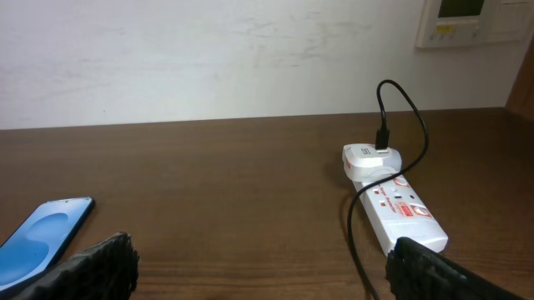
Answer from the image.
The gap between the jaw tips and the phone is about 34.5 cm.
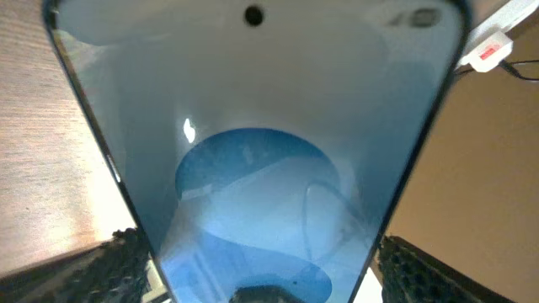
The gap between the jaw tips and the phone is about 5.6 cm.
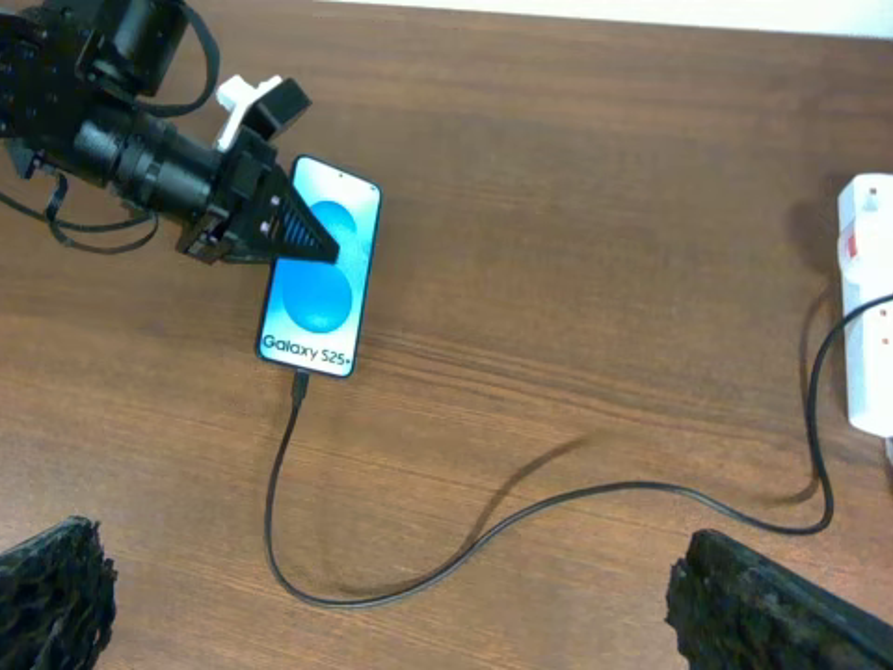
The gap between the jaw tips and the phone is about 34.8 cm.
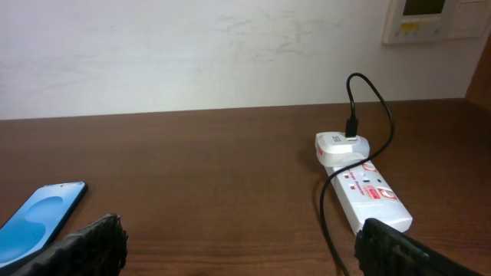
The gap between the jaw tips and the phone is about 34.6 cm.
